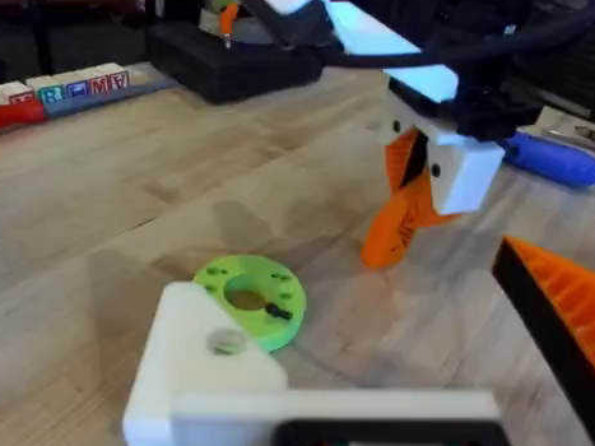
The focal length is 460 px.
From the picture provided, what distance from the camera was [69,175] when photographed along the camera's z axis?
18.12 inches

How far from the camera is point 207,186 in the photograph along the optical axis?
48.5cm

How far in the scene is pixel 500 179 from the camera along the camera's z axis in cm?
60.4

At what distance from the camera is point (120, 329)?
1.076ft

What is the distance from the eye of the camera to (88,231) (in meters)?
0.40

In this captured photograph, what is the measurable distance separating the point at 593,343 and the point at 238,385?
9.1 cm

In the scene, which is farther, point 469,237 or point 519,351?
point 469,237

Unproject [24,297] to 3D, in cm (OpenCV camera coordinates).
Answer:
(-20.1, 5.5, 33.6)

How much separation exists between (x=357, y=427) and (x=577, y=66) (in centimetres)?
174.1

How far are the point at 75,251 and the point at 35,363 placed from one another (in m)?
0.11

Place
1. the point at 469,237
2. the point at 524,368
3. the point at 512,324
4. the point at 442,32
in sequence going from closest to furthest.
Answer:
1. the point at 442,32
2. the point at 524,368
3. the point at 512,324
4. the point at 469,237

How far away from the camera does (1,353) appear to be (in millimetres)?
298

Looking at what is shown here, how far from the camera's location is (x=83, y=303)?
34.1 cm

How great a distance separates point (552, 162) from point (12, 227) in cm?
61.2

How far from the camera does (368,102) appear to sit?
73.5 centimetres

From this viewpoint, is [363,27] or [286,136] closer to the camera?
[363,27]

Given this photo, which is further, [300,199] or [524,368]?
[300,199]

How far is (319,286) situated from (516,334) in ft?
0.55

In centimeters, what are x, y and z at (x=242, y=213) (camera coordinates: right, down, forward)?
(-5.4, -0.9, 45.7)

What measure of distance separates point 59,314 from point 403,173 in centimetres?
28.5

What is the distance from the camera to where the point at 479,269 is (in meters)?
0.45

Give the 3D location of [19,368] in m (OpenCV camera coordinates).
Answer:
(-0.178, 0.094, 0.292)

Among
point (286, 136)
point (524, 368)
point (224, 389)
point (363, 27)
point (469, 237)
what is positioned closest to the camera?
point (224, 389)
